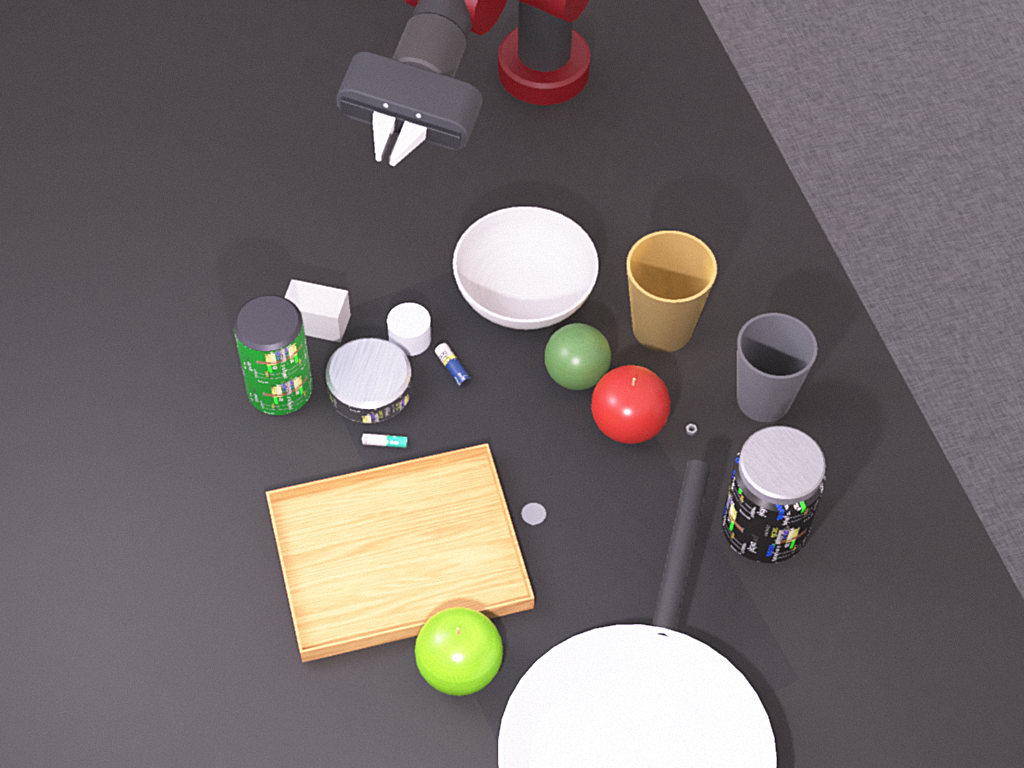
1. Grasp planning: width of the ball in feet? Tell me briefly.
Close to 0.2 ft.
2. width of the tray in feet? Tell me briefly.
My estimate is 0.7 ft.
